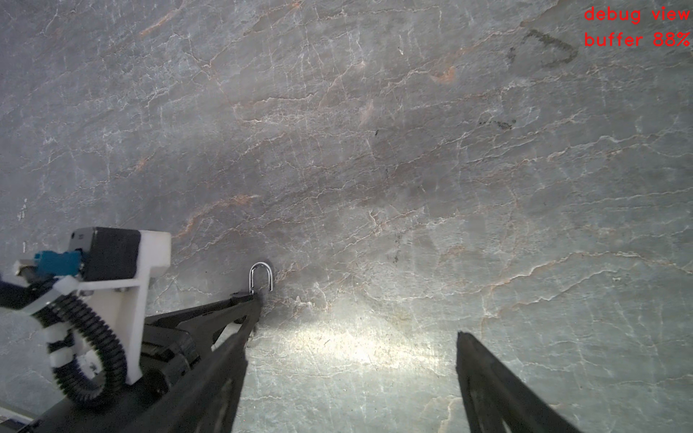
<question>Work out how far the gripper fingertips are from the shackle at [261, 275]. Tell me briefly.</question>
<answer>The straight-line distance between the gripper tips and the shackle at [261, 275] is 0.195 m.</answer>
